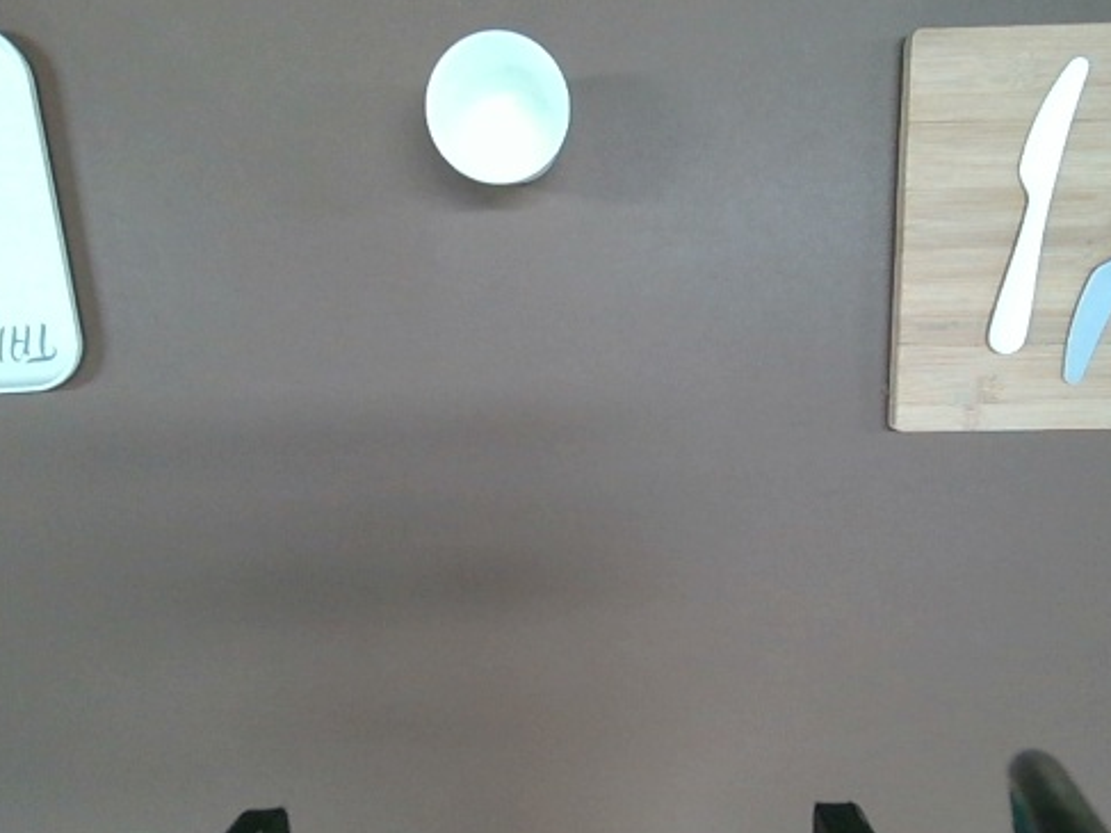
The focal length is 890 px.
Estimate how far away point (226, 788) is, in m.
0.639
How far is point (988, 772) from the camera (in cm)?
62.2
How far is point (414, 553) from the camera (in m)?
0.599
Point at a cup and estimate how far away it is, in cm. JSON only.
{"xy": [496, 87], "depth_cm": 48.8}
